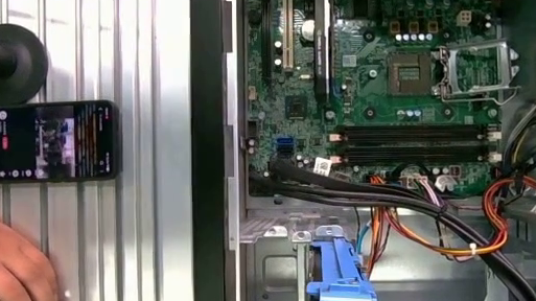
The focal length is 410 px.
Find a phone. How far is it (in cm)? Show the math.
Location: (56, 141)
Edge pixels: (49, 103), (51, 180)
Size in pixels = sqrt((51 - 49)**2 + (180 - 103)**2) = 77 px
Actual size ~ 7.8 cm
Depth = focal length * actual size / size in pixels = 410 * 7.8 / 77 = 41.5 cm
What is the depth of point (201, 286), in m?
0.24
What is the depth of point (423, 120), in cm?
39.9
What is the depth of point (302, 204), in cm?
41.1
